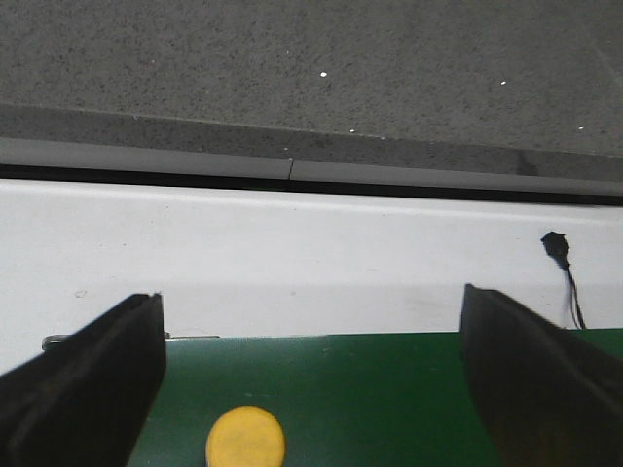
- What's the depth of the spot at x=329, y=283 in this frame? Tell me briefly.
- Looks like 45.0 centimeters.
- Checking: how far is the spot at x=76, y=444 from my camera right now? Tell me briefly.
- Roughly 7.1 centimeters.
- What depth would a depth sensor at the camera report for the spot at x=228, y=214? Answer in a sentence.
- I'd estimate 47.7 centimeters.
- Guess how far the spot at x=304, y=55 is from the lens. Tell me briefly.
- Close to 48.9 centimeters.
- Compute the depth of the spot at x=310, y=125 in camera coordinates. Tell me briefly.
- Estimated at 43.2 centimeters.
- Please report the distance between the lens and the spot at x=355, y=331. Tell me briefly.
- Approximately 42.6 centimeters.
